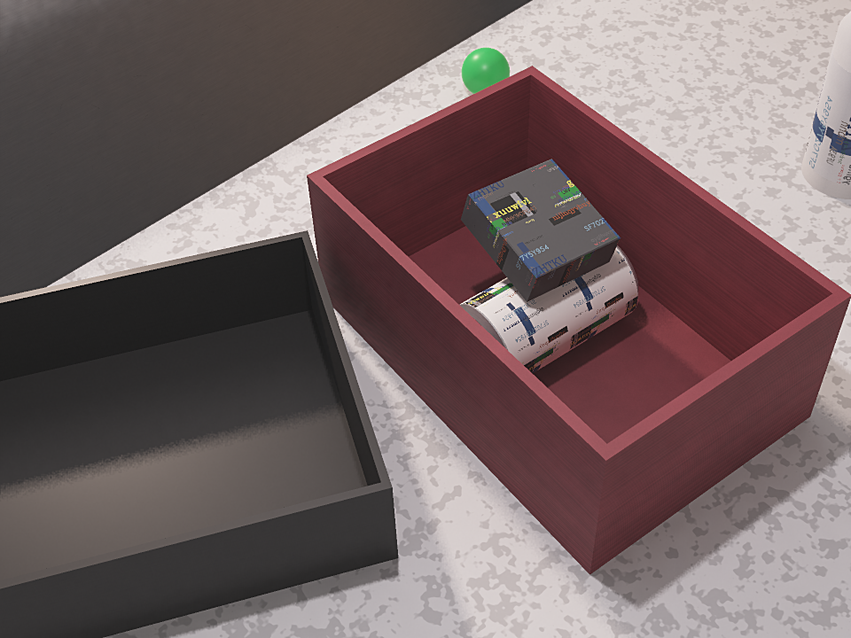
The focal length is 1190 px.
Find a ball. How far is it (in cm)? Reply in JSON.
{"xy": [484, 69], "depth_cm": 102.6}
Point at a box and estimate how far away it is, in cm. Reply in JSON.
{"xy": [539, 229], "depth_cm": 79.0}
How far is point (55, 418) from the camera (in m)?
0.823
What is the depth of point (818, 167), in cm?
95.0
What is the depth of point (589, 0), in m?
1.157
